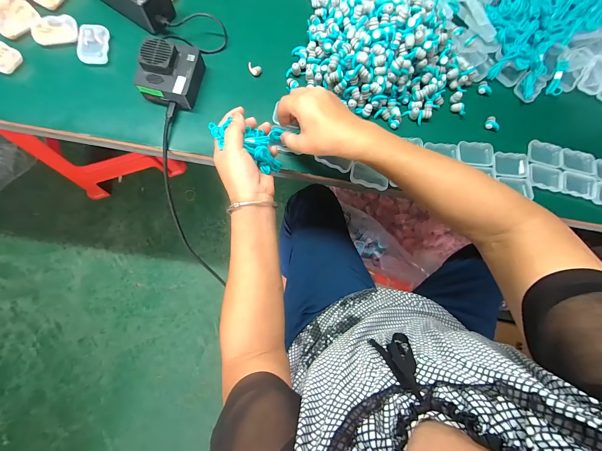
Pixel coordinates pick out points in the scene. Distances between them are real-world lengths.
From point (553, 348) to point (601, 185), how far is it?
0.383 m

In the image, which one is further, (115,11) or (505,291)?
(115,11)

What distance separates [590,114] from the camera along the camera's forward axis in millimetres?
486

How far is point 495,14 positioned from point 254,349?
24.43 inches

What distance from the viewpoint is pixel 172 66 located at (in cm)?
36.1

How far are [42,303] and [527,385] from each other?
1375 millimetres

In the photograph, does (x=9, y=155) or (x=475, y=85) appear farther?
(x=9, y=155)

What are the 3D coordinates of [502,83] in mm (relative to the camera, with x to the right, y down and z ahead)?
(346, -244, 459)

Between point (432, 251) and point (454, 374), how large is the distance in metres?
0.903

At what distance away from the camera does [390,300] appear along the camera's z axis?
0.450 meters

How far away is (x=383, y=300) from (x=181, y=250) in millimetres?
867

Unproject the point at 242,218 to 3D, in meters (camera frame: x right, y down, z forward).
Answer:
(-0.069, -0.008, 0.311)

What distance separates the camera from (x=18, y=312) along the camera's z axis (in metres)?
0.978

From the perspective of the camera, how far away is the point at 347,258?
0.551 metres

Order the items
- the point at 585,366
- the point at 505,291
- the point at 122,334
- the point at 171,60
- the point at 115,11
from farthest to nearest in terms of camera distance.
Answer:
the point at 122,334
the point at 115,11
the point at 171,60
the point at 505,291
the point at 585,366

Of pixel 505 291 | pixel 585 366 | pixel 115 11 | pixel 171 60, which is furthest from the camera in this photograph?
pixel 115 11

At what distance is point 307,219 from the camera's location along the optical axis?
61.3 cm

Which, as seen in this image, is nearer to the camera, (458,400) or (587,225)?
(458,400)

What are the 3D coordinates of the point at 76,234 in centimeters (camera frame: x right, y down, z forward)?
(-86.9, 3.4, 103.5)

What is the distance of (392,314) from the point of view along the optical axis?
405 millimetres

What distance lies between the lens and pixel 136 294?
102.3cm

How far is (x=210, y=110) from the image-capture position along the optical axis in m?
0.397

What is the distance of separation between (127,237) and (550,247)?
1.212 m
